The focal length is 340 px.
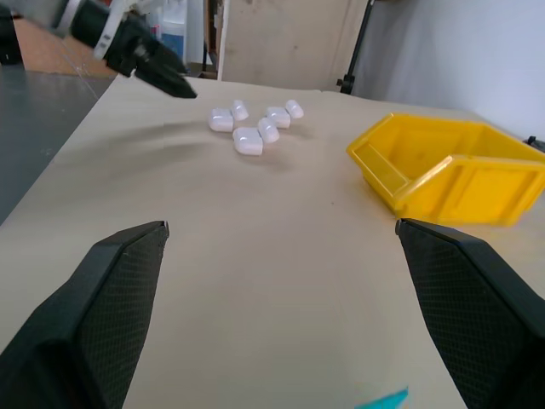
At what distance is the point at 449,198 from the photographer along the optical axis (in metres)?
0.336

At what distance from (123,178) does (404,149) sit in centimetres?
33.8

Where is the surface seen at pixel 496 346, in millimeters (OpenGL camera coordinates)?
(43, -27, -62)

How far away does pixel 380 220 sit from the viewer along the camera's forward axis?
1.141 feet

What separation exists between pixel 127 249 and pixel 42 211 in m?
0.253

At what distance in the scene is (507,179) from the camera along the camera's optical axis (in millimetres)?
339

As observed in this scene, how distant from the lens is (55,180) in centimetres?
31.4

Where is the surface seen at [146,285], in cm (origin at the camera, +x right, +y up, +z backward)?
(-3.1, -2.0, -8.5)

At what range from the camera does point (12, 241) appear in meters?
0.242

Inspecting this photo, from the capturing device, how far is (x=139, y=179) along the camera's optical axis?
0.341 m

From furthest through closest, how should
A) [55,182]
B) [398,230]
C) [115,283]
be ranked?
[55,182] → [398,230] → [115,283]

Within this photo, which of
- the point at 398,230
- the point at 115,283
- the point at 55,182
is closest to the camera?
the point at 115,283

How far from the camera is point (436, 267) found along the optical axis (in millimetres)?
82

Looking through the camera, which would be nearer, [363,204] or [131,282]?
[131,282]

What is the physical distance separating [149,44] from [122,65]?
0.127 feet

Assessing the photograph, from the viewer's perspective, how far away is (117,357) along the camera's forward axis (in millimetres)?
68

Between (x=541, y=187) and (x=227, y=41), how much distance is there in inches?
39.68

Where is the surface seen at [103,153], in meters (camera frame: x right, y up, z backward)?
(-0.181, 0.056, -0.368)

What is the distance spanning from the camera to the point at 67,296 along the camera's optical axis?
0.061 metres

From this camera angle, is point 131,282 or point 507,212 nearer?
point 131,282

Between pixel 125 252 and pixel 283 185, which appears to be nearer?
pixel 125 252

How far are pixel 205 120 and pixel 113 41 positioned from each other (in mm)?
167
